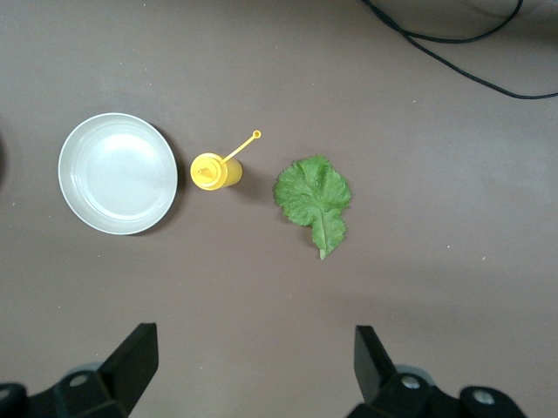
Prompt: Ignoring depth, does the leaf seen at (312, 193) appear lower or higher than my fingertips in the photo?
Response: Higher.

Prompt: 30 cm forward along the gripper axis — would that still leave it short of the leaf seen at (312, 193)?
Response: Yes.

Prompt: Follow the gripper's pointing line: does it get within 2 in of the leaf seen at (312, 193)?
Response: No.

